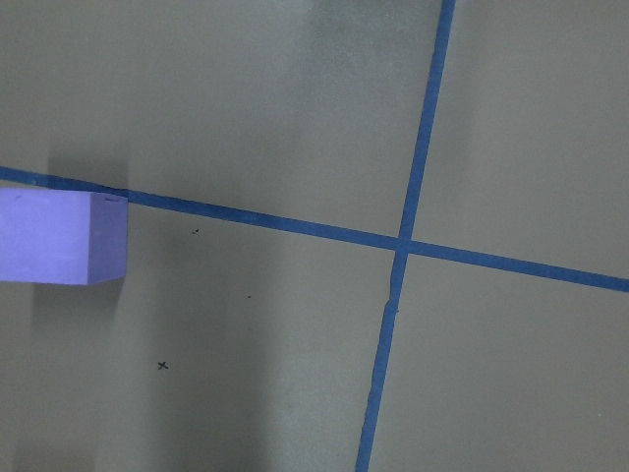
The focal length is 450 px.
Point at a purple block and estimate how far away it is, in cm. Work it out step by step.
Location: (62, 236)
Endpoints: (60, 284), (64, 191)
Size in the image = √((64 - 60)² + (284 - 191)²) = 93 px
Physical size ≈ 5.9 cm
Depth = focal length · physical size / size in the image = 450 · 5.9 / 93 = 28.5 cm
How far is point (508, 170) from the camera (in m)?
0.36
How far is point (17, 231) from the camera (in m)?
0.29
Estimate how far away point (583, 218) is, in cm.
36.0
